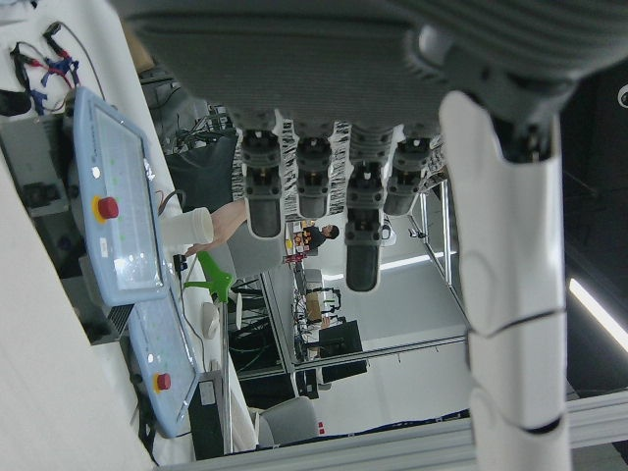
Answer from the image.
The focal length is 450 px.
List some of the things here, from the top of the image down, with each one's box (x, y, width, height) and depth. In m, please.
blue control panel: [72, 87, 97, 219]; 0.651 m
green plastic object: [184, 251, 50, 51]; 1.163 m
blue control panel: [129, 291, 70, 147]; 0.865 m

